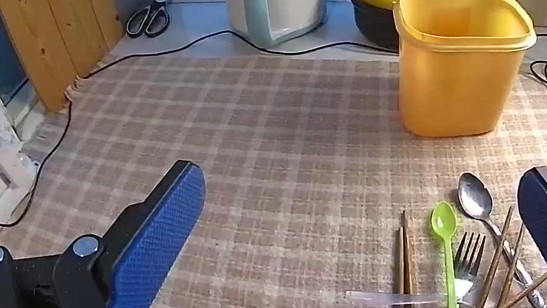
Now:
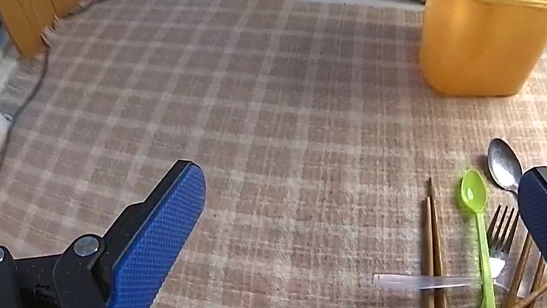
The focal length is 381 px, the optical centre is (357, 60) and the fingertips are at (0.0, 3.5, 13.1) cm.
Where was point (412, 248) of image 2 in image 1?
[386, 271]
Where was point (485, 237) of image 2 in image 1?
[452, 261]
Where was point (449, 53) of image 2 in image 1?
[420, 100]
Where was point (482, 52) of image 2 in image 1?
[450, 98]
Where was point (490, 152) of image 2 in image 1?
[460, 185]
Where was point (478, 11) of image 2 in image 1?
[440, 61]
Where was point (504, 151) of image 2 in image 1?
[475, 184]
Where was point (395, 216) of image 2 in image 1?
[371, 244]
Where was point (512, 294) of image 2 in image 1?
out of view
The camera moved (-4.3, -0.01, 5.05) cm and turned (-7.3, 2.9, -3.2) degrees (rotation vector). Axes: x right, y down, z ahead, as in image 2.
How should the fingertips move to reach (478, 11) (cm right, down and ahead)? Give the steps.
Same point in image 1: (440, 61)
Lens distortion: too large to triangulate
Depth by eye ~ 31.1 cm
Right of the camera ~ 10.3 cm
Down from the camera ~ -4.2 cm
Offset = (right, down, depth) - fingertips = (10.3, -4.2, 31.1) - (0.0, 3.5, 13.1) = (10.3, -7.7, 18.0) cm
Would closing now pinch that exact spot? no
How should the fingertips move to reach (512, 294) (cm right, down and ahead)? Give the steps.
Same point in image 1: out of view, so can't triangulate
Depth by eye ~ 23.3 cm
Right of the camera ~ 11.8 cm
Down from the camera ~ 17.8 cm
Offset = (right, down, depth) - fingertips = (11.8, 17.8, 23.3) - (0.0, 3.5, 13.1) = (11.8, 14.3, 10.2) cm
Would closing now pinch that exact spot? no
